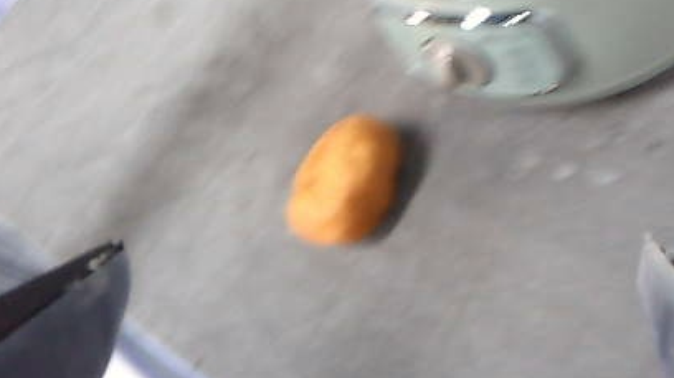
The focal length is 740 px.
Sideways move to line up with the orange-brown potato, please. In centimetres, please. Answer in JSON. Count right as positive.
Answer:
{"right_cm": -3.5}
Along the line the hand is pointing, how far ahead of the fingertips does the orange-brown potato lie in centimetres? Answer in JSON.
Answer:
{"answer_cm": 29.1}
